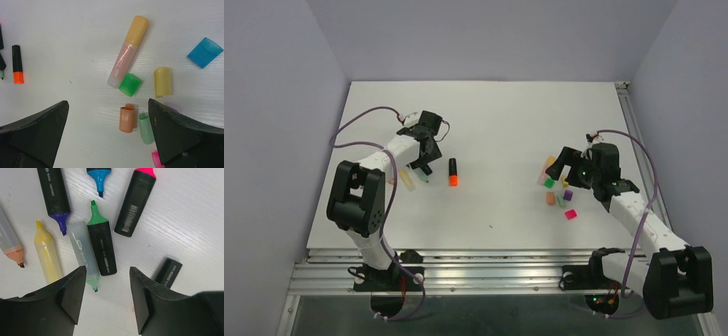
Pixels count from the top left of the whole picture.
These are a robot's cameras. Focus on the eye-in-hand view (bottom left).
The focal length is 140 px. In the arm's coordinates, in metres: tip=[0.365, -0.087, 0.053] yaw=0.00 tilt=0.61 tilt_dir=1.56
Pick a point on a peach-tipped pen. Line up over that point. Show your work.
Peach-tipped pen: pixel (8, 239)
Where the gripper would land: (108, 259)
Gap right in the image: about -0.126 m
Gap up in the image: about 0.028 m
Image right, in the arm's axes = (cos(yaw), sin(yaw)) = (cos(0.00), sin(0.00)) = (1.000, 0.000)
Image up, in the arm's axes = (-sin(yaw), cos(yaw)) = (0.000, 1.000)
Move = gap right * image right + gap up * image up = -0.126 * (1.000, 0.000) + 0.028 * (0.000, 1.000) = (-0.126, 0.028) m
New position = tip + move = (0.365, -0.087) + (-0.126, 0.028) = (0.239, -0.059) m
Distance to move = sqrt((-0.126)^2 + 0.028^2) = 0.129 m
Lined up before the move (within 0.02 m)? 0.129 >= 0.02, so no
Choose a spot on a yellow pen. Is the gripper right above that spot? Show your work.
Yellow pen: pixel (47, 253)
Where the gripper would land: (108, 259)
Gap right in the image: about -0.079 m
Gap up in the image: about 0.009 m
Image right, in the arm's axes = (cos(yaw), sin(yaw)) = (cos(0.00), sin(0.00)) = (1.000, 0.000)
Image up, in the arm's axes = (-sin(yaw), cos(yaw)) = (0.000, 1.000)
Move = gap right * image right + gap up * image up = -0.079 * (1.000, 0.000) + 0.009 * (0.000, 1.000) = (-0.079, 0.009) m
New position = tip + move = (0.365, -0.087) + (-0.079, 0.009) = (0.286, -0.078) m
Distance to move = sqrt((-0.079)^2 + 0.009^2) = 0.080 m
Lined up (within 0.02 m)? 0.080 >= 0.02, so no
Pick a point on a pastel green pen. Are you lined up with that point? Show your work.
Pastel green pen: pixel (83, 253)
Where the gripper would land: (108, 259)
Gap right in the image: about -0.032 m
Gap up in the image: about 0.009 m
Image right, in the arm's axes = (cos(yaw), sin(yaw)) = (cos(0.00), sin(0.00)) = (1.000, 0.000)
Image up, in the arm's axes = (-sin(yaw), cos(yaw)) = (0.000, 1.000)
Move = gap right * image right + gap up * image up = -0.032 * (1.000, 0.000) + 0.009 * (0.000, 1.000) = (-0.032, 0.009) m
New position = tip + move = (0.365, -0.087) + (-0.032, 0.009) = (0.333, -0.078) m
Distance to move = sqrt((-0.032)^2 + 0.009^2) = 0.033 m
Lined up (within 0.02 m)? 0.033 >= 0.02, so no
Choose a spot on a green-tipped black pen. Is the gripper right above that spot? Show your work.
Green-tipped black pen: pixel (101, 243)
Where the gripper would land: (108, 259)
Gap right in the image: about -0.008 m
Gap up in the image: about 0.023 m
Image right, in the arm's axes = (cos(yaw), sin(yaw)) = (cos(0.00), sin(0.00)) = (1.000, 0.000)
Image up, in the arm's axes = (-sin(yaw), cos(yaw)) = (0.000, 1.000)
Move = gap right * image right + gap up * image up = -0.008 * (1.000, 0.000) + 0.023 * (0.000, 1.000) = (-0.008, 0.023) m
New position = tip + move = (0.365, -0.087) + (-0.008, 0.023) = (0.357, -0.064) m
Distance to move = sqrt((-0.008)^2 + 0.023^2) = 0.024 m
Lined up (within 0.02 m)? 0.024 >= 0.02, so no
